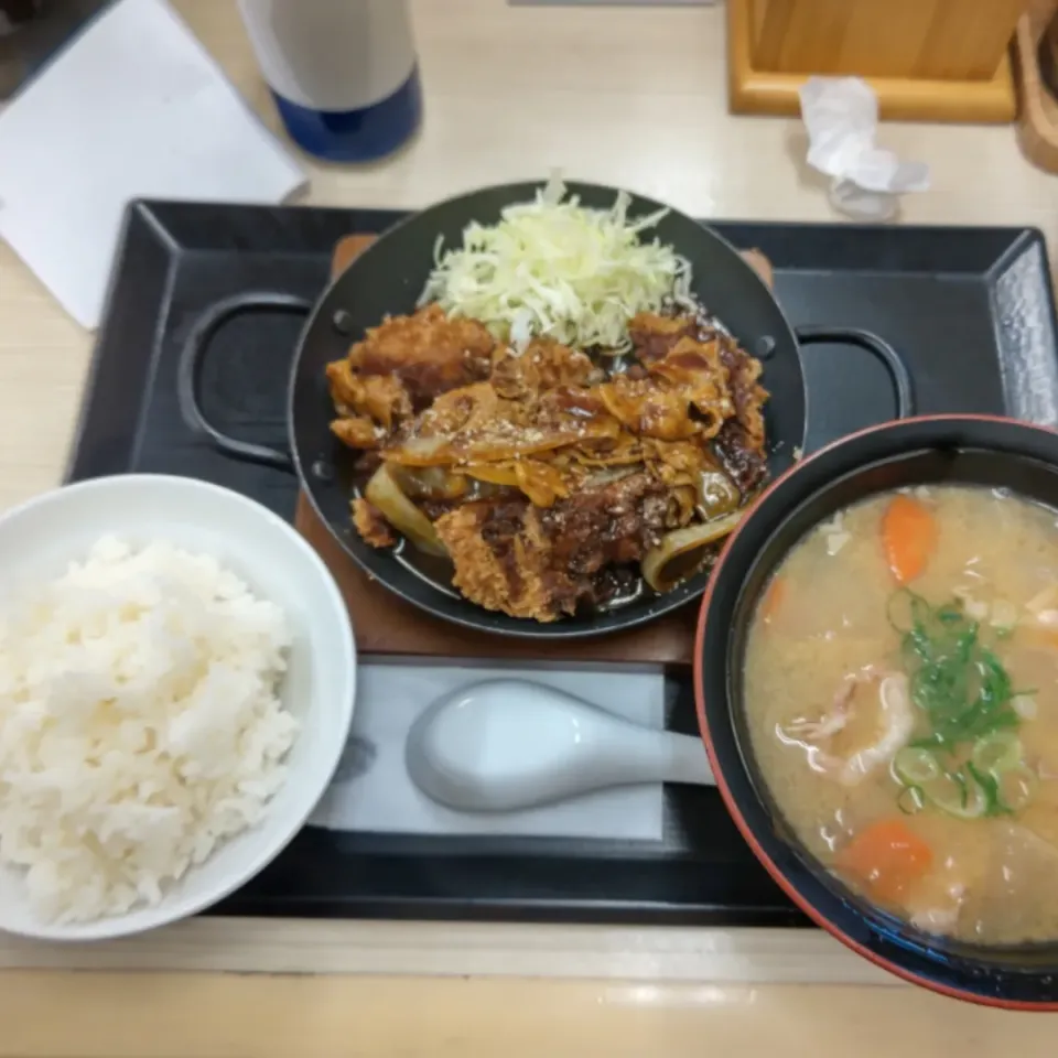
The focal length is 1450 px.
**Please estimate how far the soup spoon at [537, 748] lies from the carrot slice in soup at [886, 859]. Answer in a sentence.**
Going straight from the soup spoon at [537, 748] to the carrot slice in soup at [886, 859] covers 12 centimetres.

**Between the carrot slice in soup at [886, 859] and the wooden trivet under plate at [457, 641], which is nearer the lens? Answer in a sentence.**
Between the wooden trivet under plate at [457, 641] and the carrot slice in soup at [886, 859], the lens is nearest to the carrot slice in soup.

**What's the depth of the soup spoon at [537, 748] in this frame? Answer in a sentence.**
The estimated depth of the soup spoon at [537, 748] from the camera is 51 centimetres.

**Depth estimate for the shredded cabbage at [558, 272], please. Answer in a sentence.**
The estimated depth of the shredded cabbage at [558, 272] from the camera is 58 centimetres.

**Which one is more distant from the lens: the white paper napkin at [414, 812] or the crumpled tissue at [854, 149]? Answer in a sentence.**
Measured from the camera, the farther of the white paper napkin at [414, 812] and the crumpled tissue at [854, 149] is the crumpled tissue.

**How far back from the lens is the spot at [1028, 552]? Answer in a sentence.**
From the lens, the spot at [1028, 552] is about 49 centimetres away.

